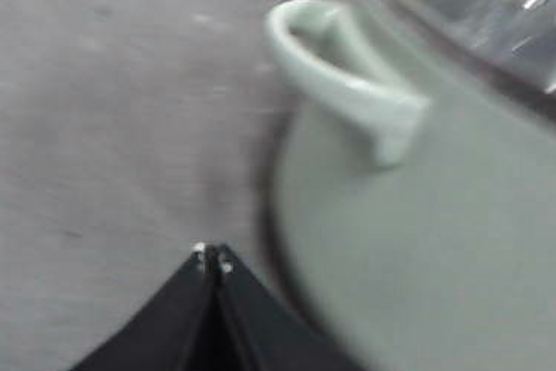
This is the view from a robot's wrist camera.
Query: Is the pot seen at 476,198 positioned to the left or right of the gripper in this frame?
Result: Right
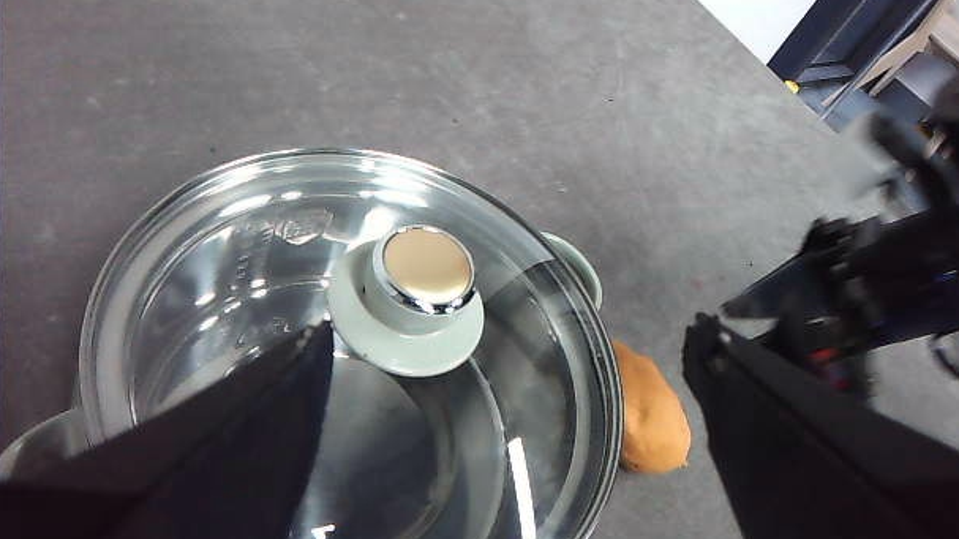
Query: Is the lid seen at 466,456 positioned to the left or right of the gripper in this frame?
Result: Left
